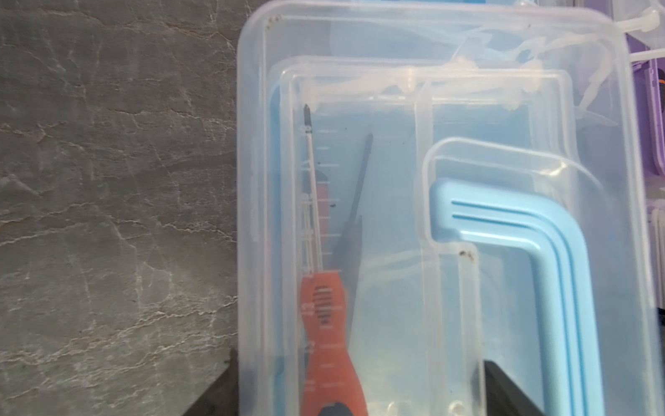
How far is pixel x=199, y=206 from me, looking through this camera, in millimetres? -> approximately 193 mm
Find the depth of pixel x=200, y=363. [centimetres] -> approximately 18.1 cm
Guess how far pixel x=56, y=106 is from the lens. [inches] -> approximately 7.0 in
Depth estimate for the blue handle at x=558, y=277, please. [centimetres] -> approximately 8.6 cm
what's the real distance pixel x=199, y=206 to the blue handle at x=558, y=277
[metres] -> approximately 0.195 m
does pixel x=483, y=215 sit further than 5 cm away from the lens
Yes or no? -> yes
